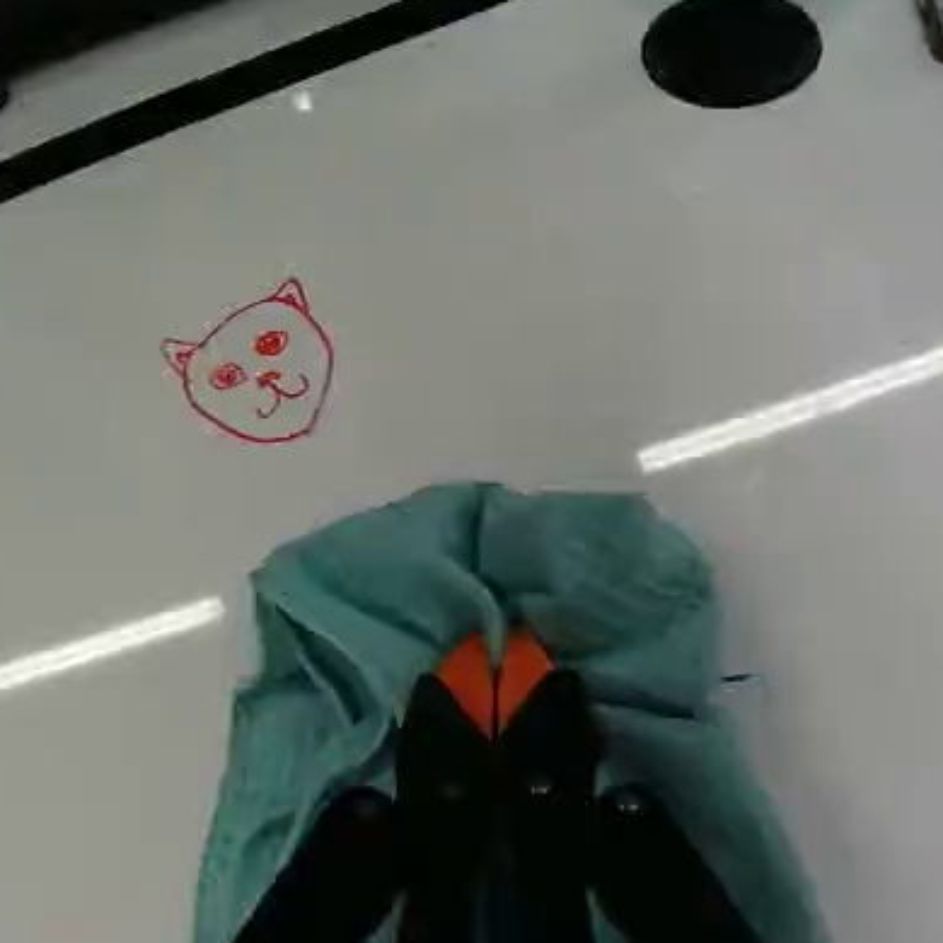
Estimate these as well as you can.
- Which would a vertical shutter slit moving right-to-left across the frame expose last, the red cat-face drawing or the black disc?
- the red cat-face drawing
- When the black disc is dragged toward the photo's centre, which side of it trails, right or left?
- right
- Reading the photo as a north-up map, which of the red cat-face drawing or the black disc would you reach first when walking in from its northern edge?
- the black disc
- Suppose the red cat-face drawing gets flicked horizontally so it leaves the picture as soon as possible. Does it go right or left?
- left
